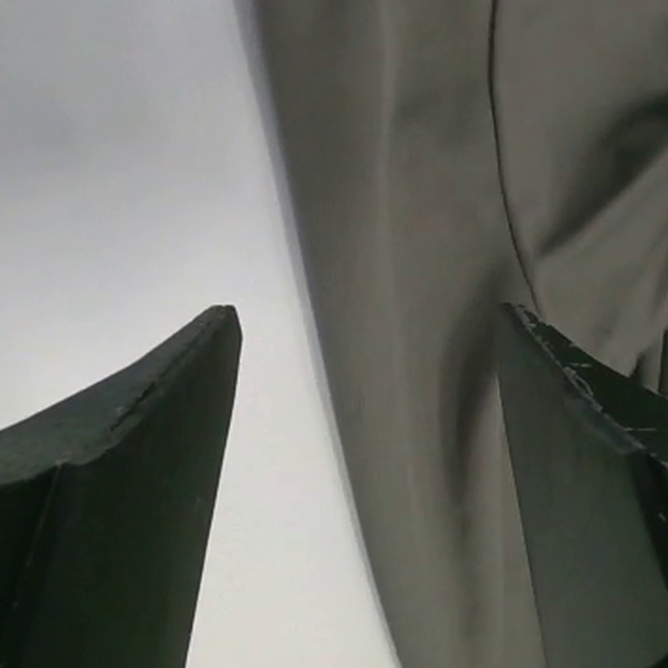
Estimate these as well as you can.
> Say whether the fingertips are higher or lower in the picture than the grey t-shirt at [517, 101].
lower
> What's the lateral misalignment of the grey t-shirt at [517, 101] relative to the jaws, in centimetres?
4.9 cm right
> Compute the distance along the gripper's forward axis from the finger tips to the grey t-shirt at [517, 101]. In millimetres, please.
97 mm
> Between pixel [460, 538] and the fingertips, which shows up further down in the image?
pixel [460, 538]
